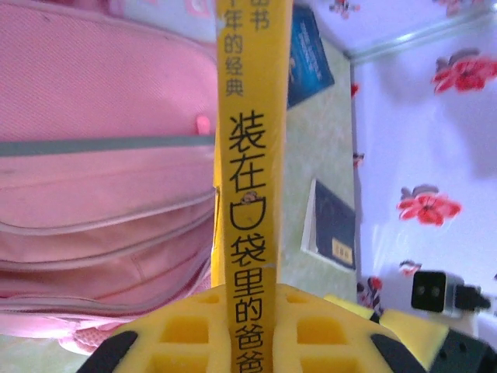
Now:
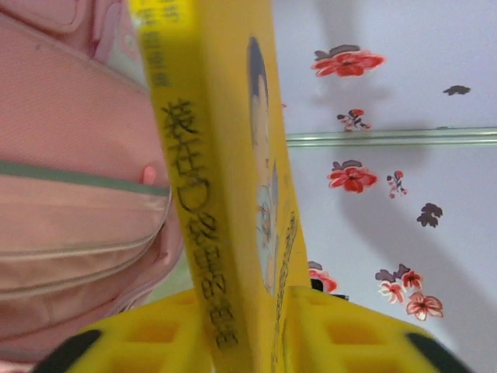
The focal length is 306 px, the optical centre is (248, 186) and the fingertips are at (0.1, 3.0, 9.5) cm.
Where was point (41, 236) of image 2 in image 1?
[105, 204]
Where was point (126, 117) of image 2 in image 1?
[162, 68]
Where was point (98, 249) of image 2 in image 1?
[164, 209]
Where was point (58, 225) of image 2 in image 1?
[119, 191]
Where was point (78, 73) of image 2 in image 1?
[96, 35]
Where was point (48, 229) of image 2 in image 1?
[110, 196]
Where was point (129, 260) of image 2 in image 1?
[205, 213]
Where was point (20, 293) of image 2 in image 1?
[105, 257]
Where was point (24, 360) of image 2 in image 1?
[121, 314]
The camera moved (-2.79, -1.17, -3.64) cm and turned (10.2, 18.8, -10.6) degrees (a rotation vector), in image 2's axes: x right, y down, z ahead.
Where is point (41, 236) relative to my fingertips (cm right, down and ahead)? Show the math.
Match in image 1: (105, 204)
Lens distortion: small
Without the rotation = (105, 204) rotated by (-10.2, -18.8, 10.6) degrees = (-58, 226)
Disparity in x = -58 - 41 = -99 px
Pixels from centre = -58 - 248 = -306 px
Depth = (focal length * move right - pixels from centre * move ahead) / disparity = (306 * (-2.79) - (-306) * (-3.64)) / (-99) = (-853.74 - 1113.84) / (-99) = -1967.58 / (-99) = 19.9 cm
Right of the camera ≈ -13.7 cm
Down from the camera ≈ 3.3 cm
Offset = (right, down, depth) - fingertips = (-13.7, 3.3, 19.9) - (0.1, 3.0, 9.5) = (-13.8, 0.3, 10.4) cm
Is that point where the fingertips would close? no
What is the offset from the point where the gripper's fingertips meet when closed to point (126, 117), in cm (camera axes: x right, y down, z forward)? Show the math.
Match in image 1: (162, 68)
Lens distortion: small
Without the rotation = (162, 68) rotated by (-10.2, -18.8, 10.6) degrees = (70, 90)
Disparity in x = 70 - 126 = -56 px
Pixels from centre = 70 - 248 = -178 px
Depth = (focal length * move right - pixels from centre * move ahead) / disparity = (306 * (-2.79) - (-178) * (-3.64)) / (-56) = (-853.74 - 647.92) / (-56) = -1501.66 / (-56) = 26.8 cm
Right of the camera = (x - centre x) * depth / focal length = (126 - 248) * 26.8 / 306 = -10.7 cm
Down from the camera = (y - centre y) * depth / focal length = (117 - 186) * 26.8 / 306 = -6.0 cm
Offset = (right, down, depth) - fingertips = (-10.7, -6.0, 26.8) - (0.1, 3.0, 9.5) = (-10.8, -9.0, 17.3) cm
Is that point where the fingertips would close? no
